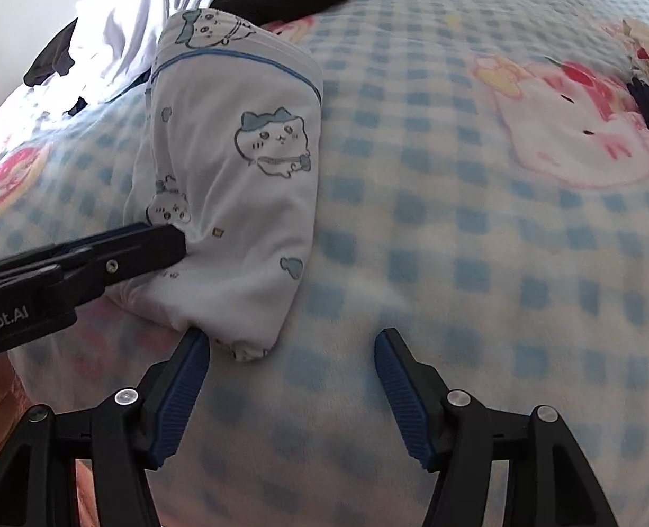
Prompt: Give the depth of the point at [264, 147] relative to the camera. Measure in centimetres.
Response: 13.0cm

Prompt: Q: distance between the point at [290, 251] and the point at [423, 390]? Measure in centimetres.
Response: 7.3cm

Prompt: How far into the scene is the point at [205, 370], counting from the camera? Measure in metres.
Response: 0.108m

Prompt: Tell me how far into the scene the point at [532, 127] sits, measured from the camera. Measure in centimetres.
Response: 15.7cm

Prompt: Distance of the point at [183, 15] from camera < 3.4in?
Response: no

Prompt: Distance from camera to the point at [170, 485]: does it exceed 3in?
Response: yes

